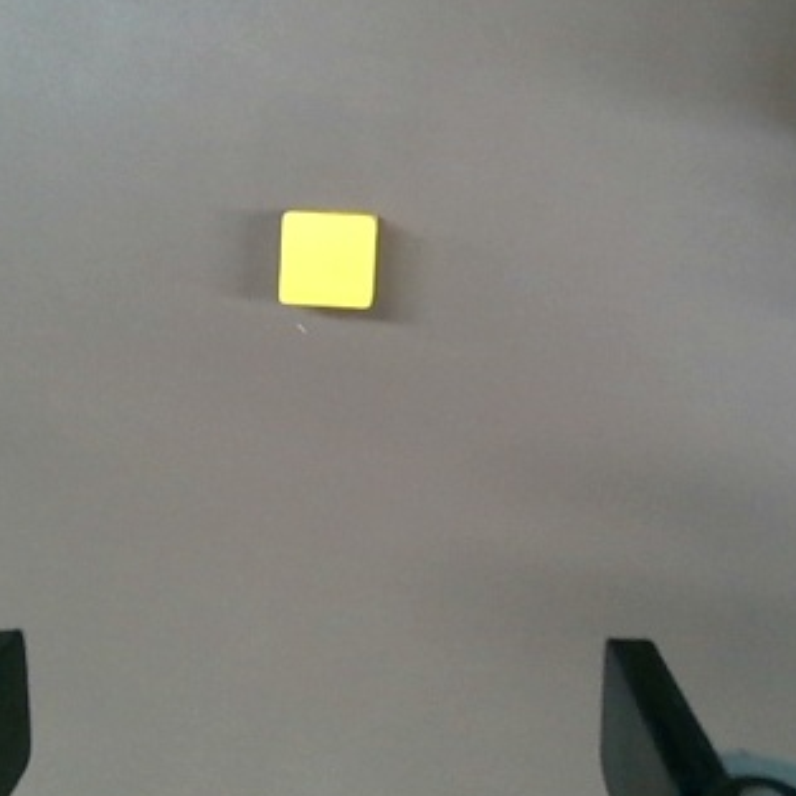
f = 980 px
Width of the yellow block please. (Unit: cm) Use a full sentence.
Answer: The width of the yellow block is 4.8cm.
So how far away from us is the yellow block in this picture in cm? Use a full sentence.
Answer: The yellow block sits 52.0cm from the camera.
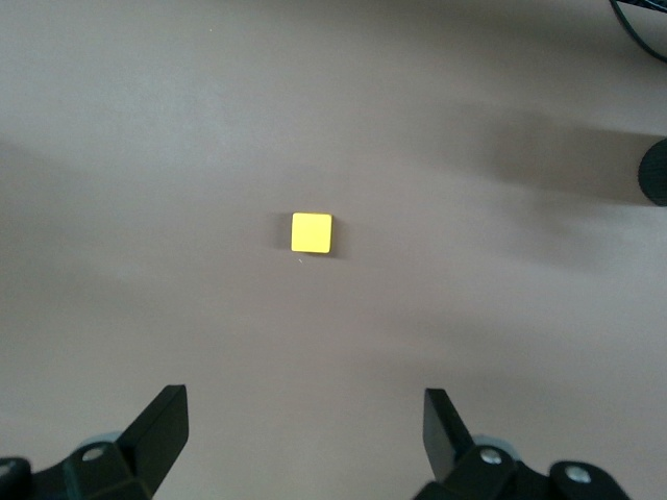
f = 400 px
So how far away from us is the yellow block in this picture in cm? Use a full sentence.
Answer: The yellow block sits 52.0cm from the camera.
